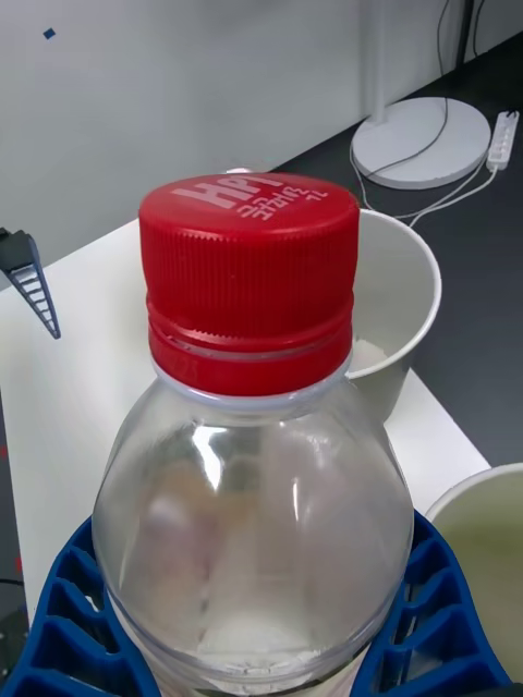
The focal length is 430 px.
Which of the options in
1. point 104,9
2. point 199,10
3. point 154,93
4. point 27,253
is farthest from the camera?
point 154,93

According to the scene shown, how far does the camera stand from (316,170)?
194.9 centimetres

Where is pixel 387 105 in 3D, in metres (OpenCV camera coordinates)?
(0.615, -1.167, 2.001)

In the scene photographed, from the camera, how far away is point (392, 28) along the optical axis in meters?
1.731

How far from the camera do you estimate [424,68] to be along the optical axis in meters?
1.944

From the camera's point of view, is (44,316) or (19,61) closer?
(44,316)

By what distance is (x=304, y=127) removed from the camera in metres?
1.892

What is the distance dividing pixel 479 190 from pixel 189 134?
3.790 feet

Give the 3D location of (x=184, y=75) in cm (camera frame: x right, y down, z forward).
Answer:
(-25.5, -97.7, 149.6)

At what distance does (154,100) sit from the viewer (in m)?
1.510

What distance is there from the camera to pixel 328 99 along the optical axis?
6.030 ft

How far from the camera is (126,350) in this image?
2.392 ft

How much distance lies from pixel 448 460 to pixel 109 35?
1.531 metres

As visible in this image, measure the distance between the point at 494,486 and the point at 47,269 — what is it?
0.880 meters

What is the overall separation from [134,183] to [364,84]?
1.100 metres

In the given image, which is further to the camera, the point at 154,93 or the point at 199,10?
the point at 154,93

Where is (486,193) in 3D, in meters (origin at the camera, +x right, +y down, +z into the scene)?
(0.887, -0.614, 1.638)

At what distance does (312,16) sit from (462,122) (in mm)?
763

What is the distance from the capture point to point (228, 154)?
181.0cm

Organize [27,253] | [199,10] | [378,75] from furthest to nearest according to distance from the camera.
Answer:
[378,75]
[199,10]
[27,253]

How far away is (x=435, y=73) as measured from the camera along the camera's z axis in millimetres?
1989

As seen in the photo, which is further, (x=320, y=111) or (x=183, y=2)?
(x=320, y=111)

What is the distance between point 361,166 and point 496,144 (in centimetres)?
53.1
